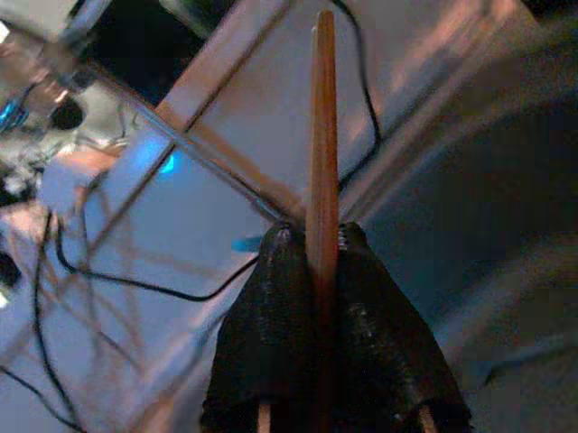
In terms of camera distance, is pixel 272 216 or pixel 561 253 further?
pixel 272 216

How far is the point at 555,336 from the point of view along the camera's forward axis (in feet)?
1.063

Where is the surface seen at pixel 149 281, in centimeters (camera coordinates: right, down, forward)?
(-16.5, 8.2, 42.8)

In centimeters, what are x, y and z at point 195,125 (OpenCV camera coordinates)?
(-10.5, -9.7, 40.5)

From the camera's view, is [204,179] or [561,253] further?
[204,179]

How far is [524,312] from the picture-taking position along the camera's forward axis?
353mm

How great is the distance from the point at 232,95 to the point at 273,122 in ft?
0.178

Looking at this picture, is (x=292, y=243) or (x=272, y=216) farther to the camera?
(x=272, y=216)

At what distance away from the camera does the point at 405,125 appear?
0.440m

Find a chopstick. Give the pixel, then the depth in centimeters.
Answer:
(321,136), 9.0 centimeters

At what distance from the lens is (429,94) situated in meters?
0.438

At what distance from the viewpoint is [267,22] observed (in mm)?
385

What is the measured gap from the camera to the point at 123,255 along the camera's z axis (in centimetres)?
41.8

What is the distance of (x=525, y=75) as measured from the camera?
12.08 inches

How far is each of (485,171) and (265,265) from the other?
1.017ft

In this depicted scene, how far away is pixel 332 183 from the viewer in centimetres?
8.3

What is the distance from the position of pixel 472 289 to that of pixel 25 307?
50.1 centimetres

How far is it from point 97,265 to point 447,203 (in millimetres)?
390
